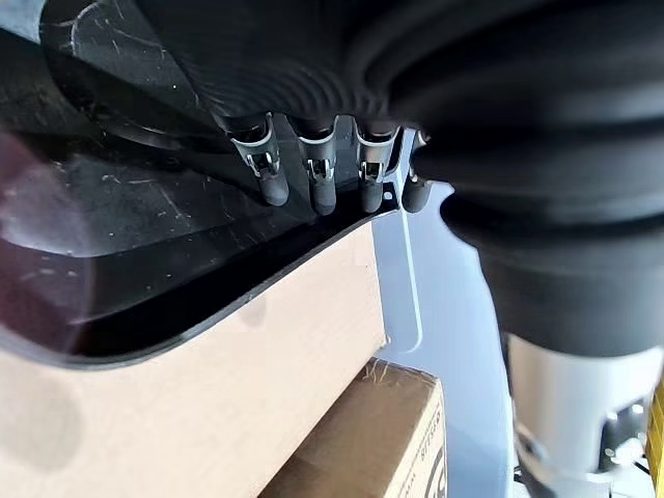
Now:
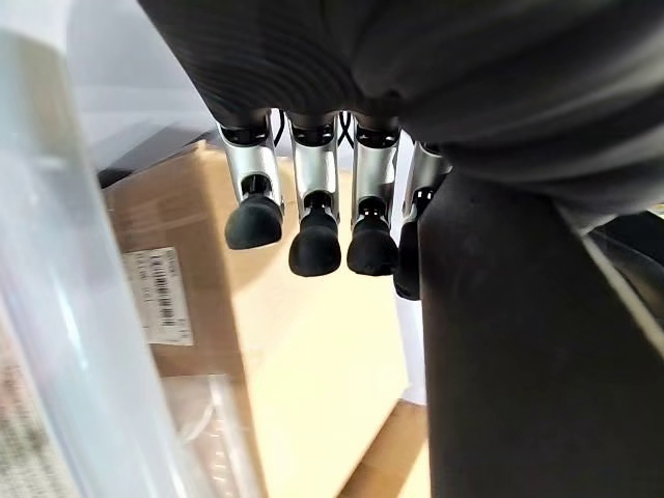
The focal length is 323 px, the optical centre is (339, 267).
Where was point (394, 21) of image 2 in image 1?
on the gripper
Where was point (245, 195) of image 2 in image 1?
moved
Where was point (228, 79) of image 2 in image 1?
on the gripper
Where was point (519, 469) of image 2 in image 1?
on the gripper
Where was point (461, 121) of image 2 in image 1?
on the gripper
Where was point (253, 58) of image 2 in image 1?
on the gripper
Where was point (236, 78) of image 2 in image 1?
on the gripper
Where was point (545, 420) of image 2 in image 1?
on the gripper
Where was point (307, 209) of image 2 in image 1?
moved
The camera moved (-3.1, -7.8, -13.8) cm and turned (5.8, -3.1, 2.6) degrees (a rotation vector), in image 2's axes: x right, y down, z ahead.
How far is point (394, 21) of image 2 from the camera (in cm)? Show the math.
In image 1: it moves with the camera, so can't triangulate
Depth by eye ≈ 5.1 cm
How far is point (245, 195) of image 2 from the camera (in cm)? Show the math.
In image 1: it moved, so can't triangulate
Depth by eye ≈ 12.2 cm
